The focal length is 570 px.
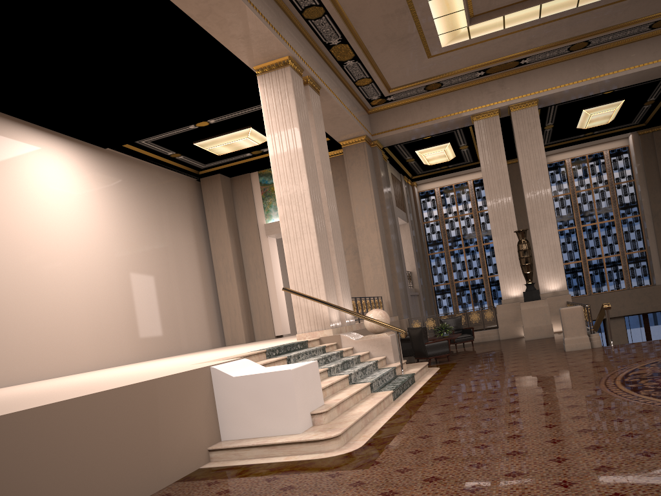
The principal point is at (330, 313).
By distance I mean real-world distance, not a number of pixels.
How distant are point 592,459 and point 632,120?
64.3ft

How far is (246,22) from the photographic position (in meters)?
9.45

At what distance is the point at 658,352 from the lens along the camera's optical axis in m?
8.64

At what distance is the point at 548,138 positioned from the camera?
20393 mm

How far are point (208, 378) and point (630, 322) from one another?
64.5ft

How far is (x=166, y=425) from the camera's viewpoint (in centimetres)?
524

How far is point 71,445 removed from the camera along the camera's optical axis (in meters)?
4.14

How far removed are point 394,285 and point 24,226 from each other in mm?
9790

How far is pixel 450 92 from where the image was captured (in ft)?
52.7

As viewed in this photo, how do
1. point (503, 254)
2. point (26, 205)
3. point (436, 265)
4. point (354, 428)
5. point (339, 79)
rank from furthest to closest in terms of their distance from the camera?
point (436, 265) > point (503, 254) > point (339, 79) > point (26, 205) > point (354, 428)

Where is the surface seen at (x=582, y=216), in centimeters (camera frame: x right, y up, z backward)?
(975, 374, -2201)

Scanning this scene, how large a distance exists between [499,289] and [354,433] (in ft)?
60.4

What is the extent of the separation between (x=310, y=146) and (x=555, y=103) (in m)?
8.69

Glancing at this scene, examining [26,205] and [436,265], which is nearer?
[26,205]

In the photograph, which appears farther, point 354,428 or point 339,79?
point 339,79

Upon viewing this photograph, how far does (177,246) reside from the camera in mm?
16583

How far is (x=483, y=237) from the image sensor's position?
76.1 ft

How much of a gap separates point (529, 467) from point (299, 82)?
9468mm

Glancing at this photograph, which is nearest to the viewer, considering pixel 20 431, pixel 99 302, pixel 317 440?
pixel 20 431

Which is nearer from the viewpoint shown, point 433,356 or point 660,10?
point 433,356

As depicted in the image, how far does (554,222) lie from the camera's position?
1551 centimetres

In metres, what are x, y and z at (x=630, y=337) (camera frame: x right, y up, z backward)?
(11.23, -0.90, -21.25)

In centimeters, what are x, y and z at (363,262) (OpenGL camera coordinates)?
(94, 147, -1647)
